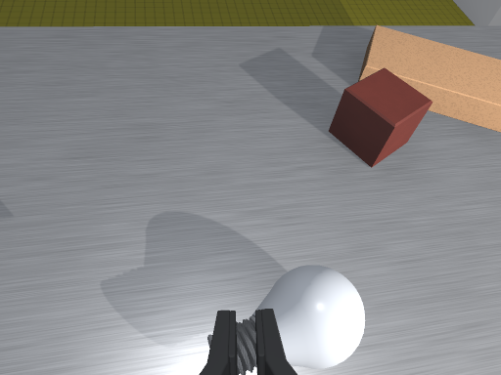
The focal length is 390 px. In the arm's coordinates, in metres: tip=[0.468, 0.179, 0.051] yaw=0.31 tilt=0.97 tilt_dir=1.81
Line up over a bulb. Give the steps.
Bulb: pixel (308, 319)
Where the gripper would land if lowered vertically: (235, 363)
Error right in the image: about 0.034 m
Error up in the image: about 0.015 m
Image right, in the arm's axes = (cos(yaw), sin(yaw)) = (cos(0.31), sin(0.31)) = (0.952, 0.305)
Image up, in the arm's axes = (-sin(yaw), cos(yaw)) = (-0.305, 0.952)
Move = error right * image right + error up * image up = 0.034 * (0.952, 0.305) + 0.015 * (-0.305, 0.952) = (0.028, 0.025) m
Target = tip + move = (0.468, 0.179) + (0.028, 0.025) = (0.496, 0.204) m
Length of the move = sqrt(0.028^2 + 0.025^2) = 0.038 m
Lined up to begin with (within 0.02 m)? 0.038 >= 0.02, so no
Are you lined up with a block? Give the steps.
Block: pixel (378, 115)
Where the gripper would land if lowered vertically: (235, 363)
Error right in the image: about 0.108 m
Error up in the image: about 0.166 m
Image right, in the arm's axes = (cos(yaw), sin(yaw)) = (cos(0.31), sin(0.31)) = (0.952, 0.305)
Image up, in the arm's axes = (-sin(yaw), cos(yaw)) = (-0.305, 0.952)
Move = error right * image right + error up * image up = 0.108 * (0.952, 0.305) + 0.166 * (-0.305, 0.952) = (0.052, 0.191) m
Target = tip + move = (0.468, 0.179) + (0.052, 0.191) = (0.520, 0.370) m
Length of the move = sqrt(0.052^2 + 0.191^2) = 0.198 m
Lined up (within 0.02 m)? 0.198 >= 0.02, so no
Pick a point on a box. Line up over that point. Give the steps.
Box: pixel (440, 75)
Where the gripper would land if lowered vertically: (235, 363)
Error right in the image: about 0.196 m
Error up in the image: about 0.247 m
Image right, in the arm's axes = (cos(yaw), sin(yaw)) = (cos(0.31), sin(0.31)) = (0.952, 0.305)
Image up, in the arm's axes = (-sin(yaw), cos(yaw)) = (-0.305, 0.952)
Move = error right * image right + error up * image up = 0.196 * (0.952, 0.305) + 0.247 * (-0.305, 0.952) = (0.111, 0.295) m
Target = tip + move = (0.468, 0.179) + (0.111, 0.295) = (0.579, 0.474) m
Length of the move = sqrt(0.111^2 + 0.295^2) = 0.315 m
Lined up to begin with (within 0.02 m)? 0.315 >= 0.02, so no
